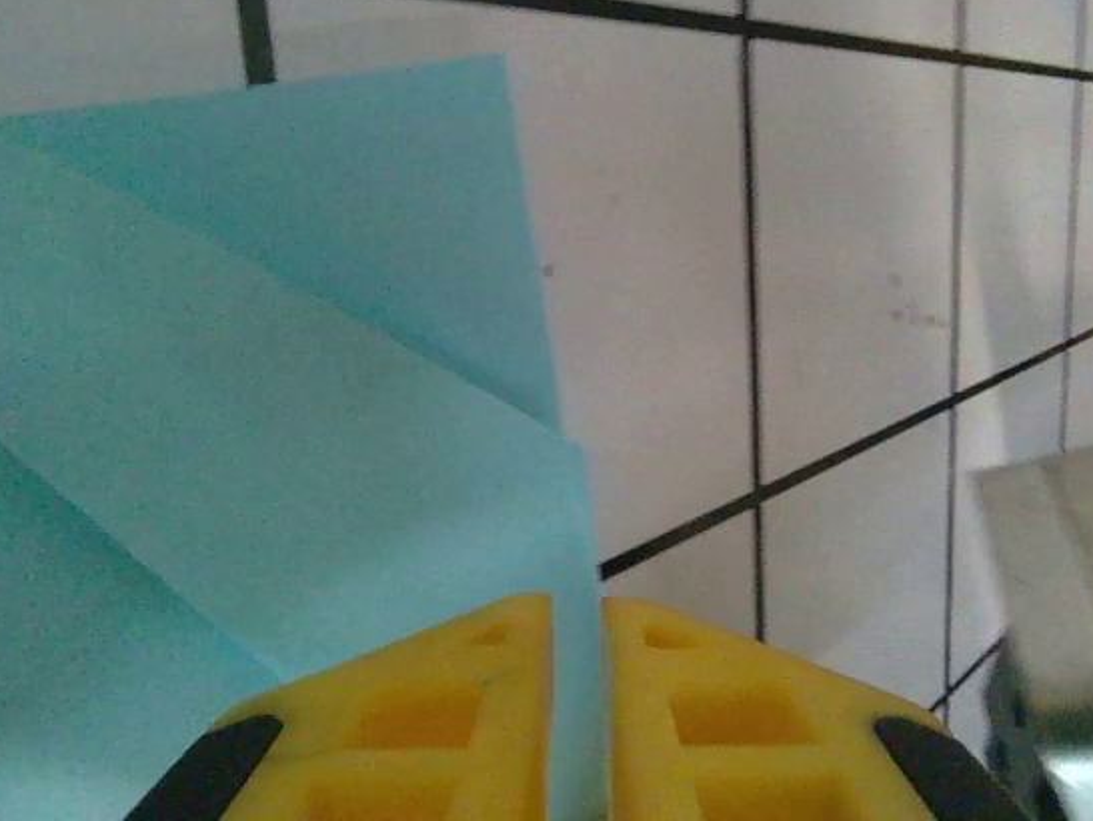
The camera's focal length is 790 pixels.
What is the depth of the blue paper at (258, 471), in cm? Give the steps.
Physical size ~ 4.0 cm
Endpoints: (187, 599), (345, 318)
Size in the image = sqrt((345 - 187)**2 + (599 - 318)**2) = 322 px
Depth = focal length * physical size / size in the image = 790 * 4.0 / 322 = 9.8 cm
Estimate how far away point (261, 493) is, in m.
0.102
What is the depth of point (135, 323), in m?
0.091
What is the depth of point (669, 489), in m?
0.157
